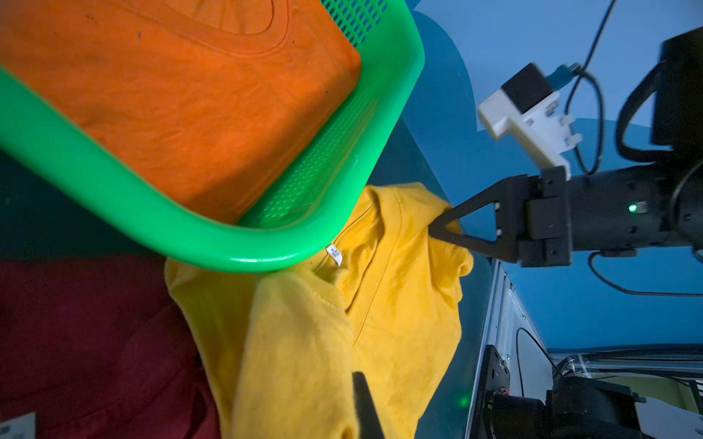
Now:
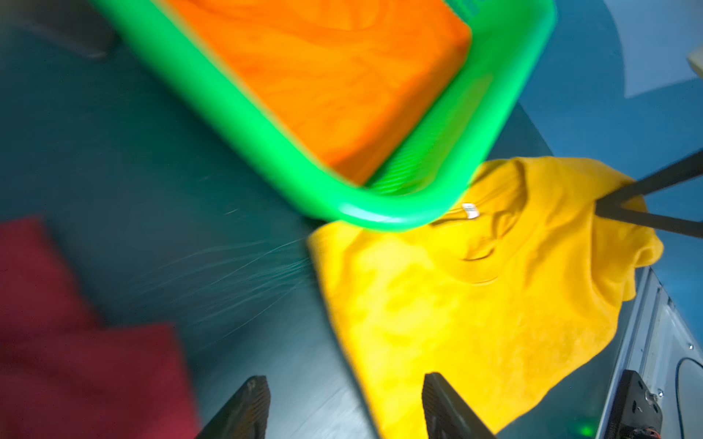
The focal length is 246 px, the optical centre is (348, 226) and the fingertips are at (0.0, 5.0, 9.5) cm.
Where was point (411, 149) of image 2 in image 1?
[305, 167]
